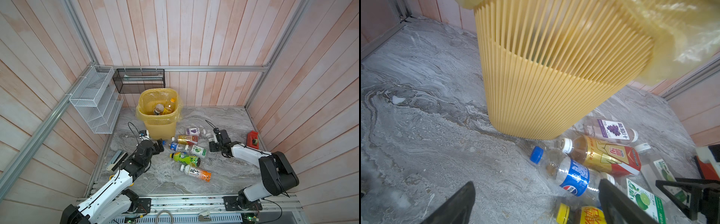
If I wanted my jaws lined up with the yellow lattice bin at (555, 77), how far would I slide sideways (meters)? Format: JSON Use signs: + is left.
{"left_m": -0.022}
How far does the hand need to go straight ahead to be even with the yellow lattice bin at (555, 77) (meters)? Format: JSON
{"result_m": 0.080}
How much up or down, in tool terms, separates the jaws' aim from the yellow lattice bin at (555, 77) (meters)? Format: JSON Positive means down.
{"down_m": -0.060}
